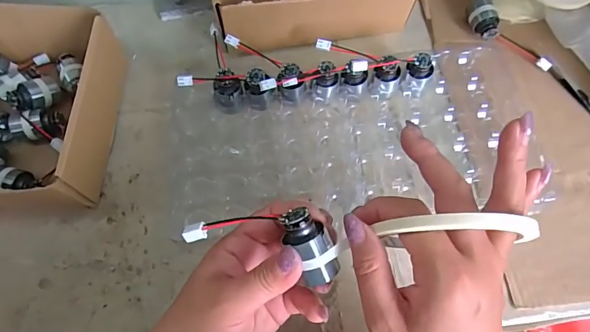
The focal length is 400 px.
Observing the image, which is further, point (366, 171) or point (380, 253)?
point (366, 171)

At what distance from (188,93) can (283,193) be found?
14.4 cm

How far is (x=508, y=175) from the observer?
216 mm

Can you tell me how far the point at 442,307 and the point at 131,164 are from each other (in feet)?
1.034

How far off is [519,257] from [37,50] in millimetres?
522

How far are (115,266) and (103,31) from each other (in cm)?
22.0

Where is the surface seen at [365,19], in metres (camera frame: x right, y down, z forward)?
(0.075, -0.155, 0.423)

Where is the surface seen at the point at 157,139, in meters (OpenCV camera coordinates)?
(-0.139, -0.027, 0.405)

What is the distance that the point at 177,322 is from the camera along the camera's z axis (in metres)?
0.244

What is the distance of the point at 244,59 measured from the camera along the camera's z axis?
0.449m

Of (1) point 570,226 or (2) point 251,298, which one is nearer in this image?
(2) point 251,298

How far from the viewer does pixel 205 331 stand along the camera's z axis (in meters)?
0.233

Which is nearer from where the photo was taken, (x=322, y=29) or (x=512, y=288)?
(x=512, y=288)

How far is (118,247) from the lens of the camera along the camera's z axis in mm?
361

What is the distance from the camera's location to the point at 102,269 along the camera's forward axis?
0.354 meters

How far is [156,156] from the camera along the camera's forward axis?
0.397m

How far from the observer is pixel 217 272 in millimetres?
249

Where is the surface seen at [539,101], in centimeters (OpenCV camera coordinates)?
(25.7, -6.8, 42.0)

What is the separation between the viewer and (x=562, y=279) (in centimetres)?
34.7

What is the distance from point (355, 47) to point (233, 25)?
5.60 inches

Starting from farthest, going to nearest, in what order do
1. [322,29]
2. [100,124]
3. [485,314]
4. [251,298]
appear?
[322,29] → [100,124] → [251,298] → [485,314]

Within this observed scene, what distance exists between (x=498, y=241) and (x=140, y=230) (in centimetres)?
29.6

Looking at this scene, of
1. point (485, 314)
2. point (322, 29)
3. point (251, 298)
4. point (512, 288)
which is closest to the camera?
point (485, 314)
